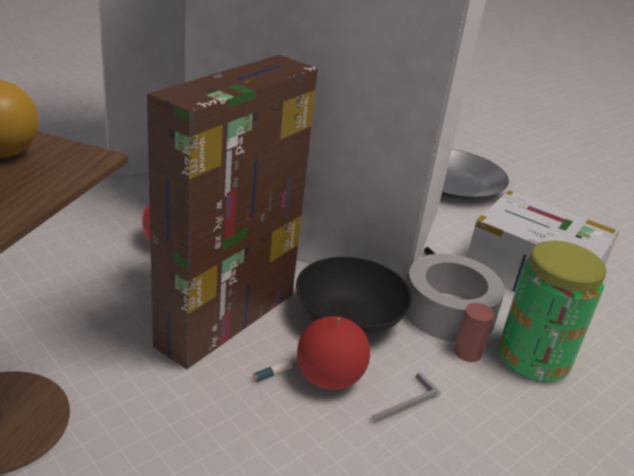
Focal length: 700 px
### distance camera the surface at (9, 343)
Answer in cm.
73.2 cm

### distance camera the cylinder at (474, 332)
Answer in cm.
76.3 cm

### distance camera the bowl at (354, 293)
Answer in cm.
86.0 cm

### distance camera the surface at (477, 278)
Answer in cm.
86.0 cm

### distance camera the surface at (149, 306)
Answer in cm.
80.7 cm

### distance camera the jar at (551, 310)
Answer in cm.
71.6 cm

